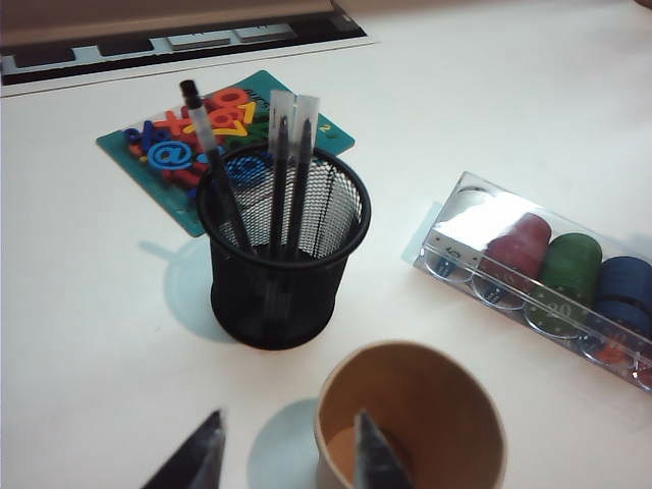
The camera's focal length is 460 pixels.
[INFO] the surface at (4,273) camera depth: 293 millimeters
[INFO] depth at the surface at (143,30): 485 millimeters
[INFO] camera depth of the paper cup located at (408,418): 241 millimeters
